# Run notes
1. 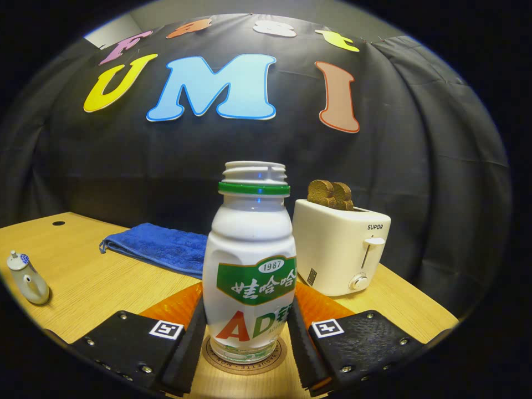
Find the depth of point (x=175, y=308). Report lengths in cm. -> 8.0 cm
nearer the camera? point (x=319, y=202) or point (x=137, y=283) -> Point (x=137, y=283)
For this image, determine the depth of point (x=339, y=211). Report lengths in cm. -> 24.9 cm
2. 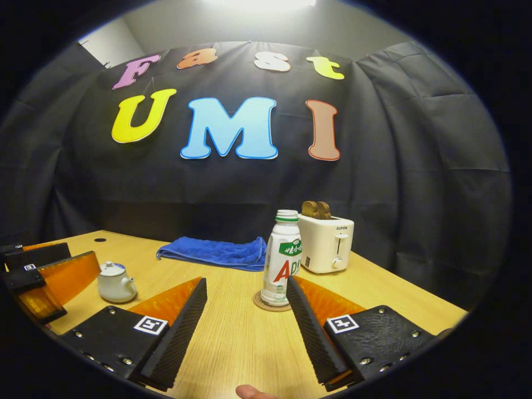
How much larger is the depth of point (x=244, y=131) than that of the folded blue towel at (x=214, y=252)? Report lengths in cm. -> 11.0 cm
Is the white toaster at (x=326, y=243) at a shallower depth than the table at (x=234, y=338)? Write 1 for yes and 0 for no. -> 0
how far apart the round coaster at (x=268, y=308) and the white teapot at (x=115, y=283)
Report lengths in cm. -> 26.5 cm
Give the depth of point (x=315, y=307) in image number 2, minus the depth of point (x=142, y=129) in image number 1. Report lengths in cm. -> -26.8 cm
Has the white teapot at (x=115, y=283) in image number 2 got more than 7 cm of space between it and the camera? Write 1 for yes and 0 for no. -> 1
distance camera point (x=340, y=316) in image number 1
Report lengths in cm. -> 7.7 cm
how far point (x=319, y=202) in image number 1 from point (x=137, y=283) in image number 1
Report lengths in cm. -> 35.6 cm
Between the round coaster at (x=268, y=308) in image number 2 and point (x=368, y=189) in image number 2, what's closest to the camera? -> The round coaster at (x=268, y=308) in image number 2
